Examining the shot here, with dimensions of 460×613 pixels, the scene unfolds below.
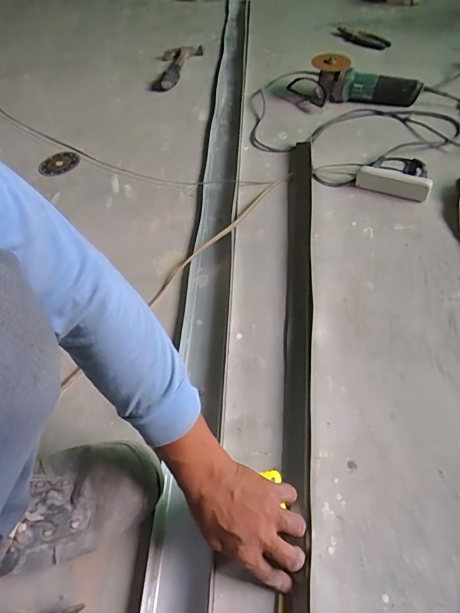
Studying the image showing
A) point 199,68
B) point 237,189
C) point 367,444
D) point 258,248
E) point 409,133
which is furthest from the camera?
point 199,68

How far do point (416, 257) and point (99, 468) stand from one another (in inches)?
24.88

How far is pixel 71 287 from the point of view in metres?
0.319

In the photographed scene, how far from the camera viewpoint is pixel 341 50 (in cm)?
123.1

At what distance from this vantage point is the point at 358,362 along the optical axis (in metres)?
0.627

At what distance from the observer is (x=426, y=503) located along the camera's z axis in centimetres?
50.7

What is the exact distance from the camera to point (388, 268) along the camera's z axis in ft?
2.526

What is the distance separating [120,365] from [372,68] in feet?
3.898

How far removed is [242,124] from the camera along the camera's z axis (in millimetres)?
1102

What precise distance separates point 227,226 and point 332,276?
23.7cm

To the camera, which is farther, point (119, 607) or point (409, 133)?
point (409, 133)

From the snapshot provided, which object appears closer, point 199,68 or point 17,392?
point 17,392

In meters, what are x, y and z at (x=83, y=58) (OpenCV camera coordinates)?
(-0.535, -0.905, 1.522)

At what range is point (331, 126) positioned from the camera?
103.2cm

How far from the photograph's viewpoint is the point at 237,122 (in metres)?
1.109

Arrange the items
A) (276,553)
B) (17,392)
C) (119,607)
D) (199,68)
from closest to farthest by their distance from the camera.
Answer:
(17,392) → (276,553) → (119,607) → (199,68)

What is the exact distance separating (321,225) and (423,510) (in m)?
0.527

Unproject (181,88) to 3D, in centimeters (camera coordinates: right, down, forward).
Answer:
(-14.8, -65.9, 126.0)

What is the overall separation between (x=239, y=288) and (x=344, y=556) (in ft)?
1.419

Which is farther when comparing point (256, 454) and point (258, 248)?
point (258, 248)

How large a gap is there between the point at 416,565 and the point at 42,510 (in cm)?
42.4

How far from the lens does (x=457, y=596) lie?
0.447 meters

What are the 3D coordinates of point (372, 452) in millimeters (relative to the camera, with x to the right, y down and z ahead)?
(189, 194, 554)
